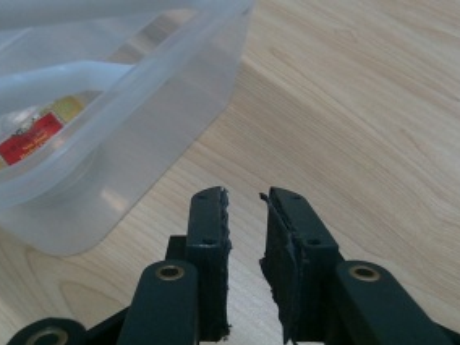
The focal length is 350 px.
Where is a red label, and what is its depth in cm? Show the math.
Location: (23, 143)
Edge pixels: (3, 157), (57, 121)
Size in pixels = sqrt((57 - 3)**2 + (157 - 121)**2) = 65 px
Real size ~ 3.5 cm
Distance = focal length * real size / size in pixels = 350 * 3.5 / 65 = 18.8 cm
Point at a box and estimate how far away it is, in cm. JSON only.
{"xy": [59, 196], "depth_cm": 21.3}
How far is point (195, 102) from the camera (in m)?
0.247
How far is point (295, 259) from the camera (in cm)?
8.0
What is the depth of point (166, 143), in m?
0.235
